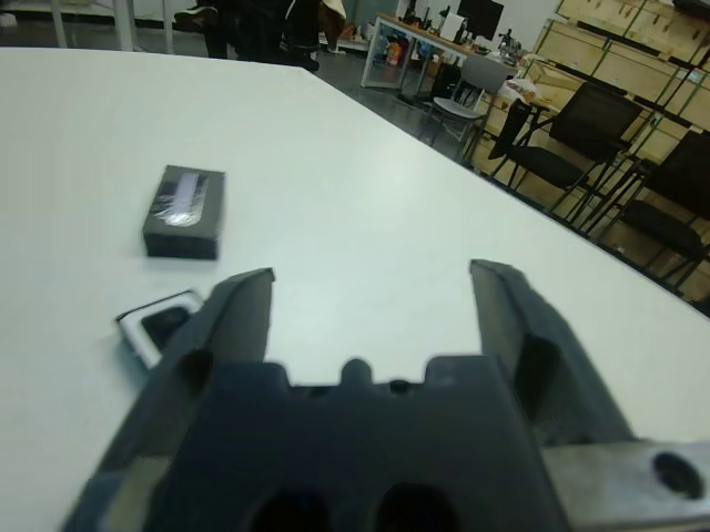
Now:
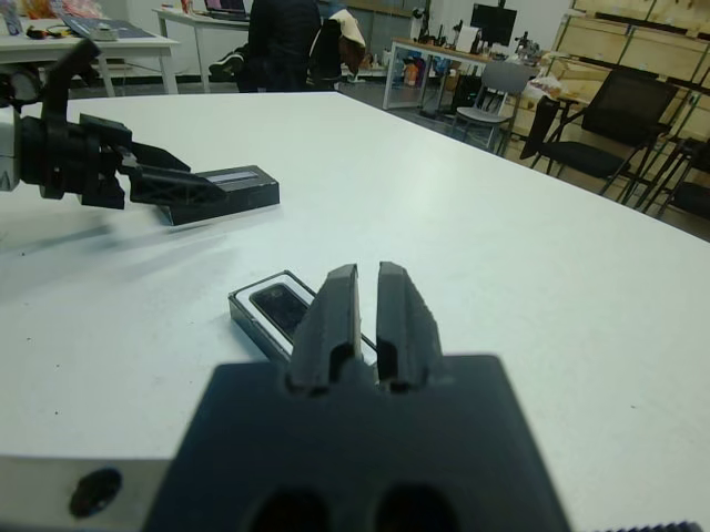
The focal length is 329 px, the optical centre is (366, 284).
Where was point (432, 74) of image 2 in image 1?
[414, 57]
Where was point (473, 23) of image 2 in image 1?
[459, 12]
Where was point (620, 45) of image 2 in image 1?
[596, 58]
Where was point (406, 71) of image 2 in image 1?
[389, 49]
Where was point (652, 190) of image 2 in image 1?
[606, 203]
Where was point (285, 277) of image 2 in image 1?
[188, 296]
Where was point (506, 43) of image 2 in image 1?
[490, 38]
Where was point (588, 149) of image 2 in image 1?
[552, 157]
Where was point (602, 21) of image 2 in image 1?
[583, 31]
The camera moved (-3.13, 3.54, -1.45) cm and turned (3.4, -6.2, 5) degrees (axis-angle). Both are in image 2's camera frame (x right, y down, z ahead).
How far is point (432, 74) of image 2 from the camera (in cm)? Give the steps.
Match in image 1: (414, 57)
Lens distortion: small
With the camera's turn undone = (414, 57) rotated by (-3.4, 6.2, -5) degrees = (430, 76)
Parallax in x = 430 - 432 = -2 px, too small to triangulate
Depth by eye ≈ 405.0 cm
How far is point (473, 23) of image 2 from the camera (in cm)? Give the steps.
Match in image 1: (459, 12)
Lens distortion: small
With the camera's turn undone = (459, 12) rotated by (-3.4, 6.2, -5) degrees = (470, 27)
Parallax in y = 27 - 23 = 4 px, too small to triangulate
Depth by eye ≈ 338.6 cm
